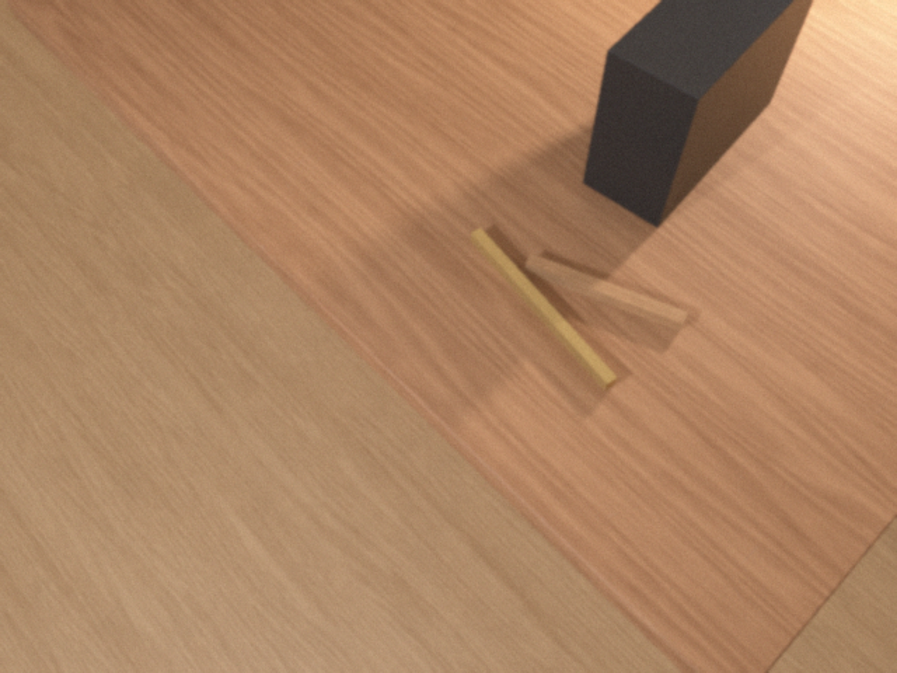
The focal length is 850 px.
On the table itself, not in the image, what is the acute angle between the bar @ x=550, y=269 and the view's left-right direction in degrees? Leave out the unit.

26

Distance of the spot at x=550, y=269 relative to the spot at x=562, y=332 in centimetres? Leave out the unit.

6.6

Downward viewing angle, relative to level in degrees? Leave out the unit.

60

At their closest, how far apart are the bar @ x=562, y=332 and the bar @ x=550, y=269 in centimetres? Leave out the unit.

0.9

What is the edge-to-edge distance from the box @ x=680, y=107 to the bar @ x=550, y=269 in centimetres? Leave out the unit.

8.4

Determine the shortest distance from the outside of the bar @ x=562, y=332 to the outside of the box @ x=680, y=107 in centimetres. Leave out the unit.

11.7

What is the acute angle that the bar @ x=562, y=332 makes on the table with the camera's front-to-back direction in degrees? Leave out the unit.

34

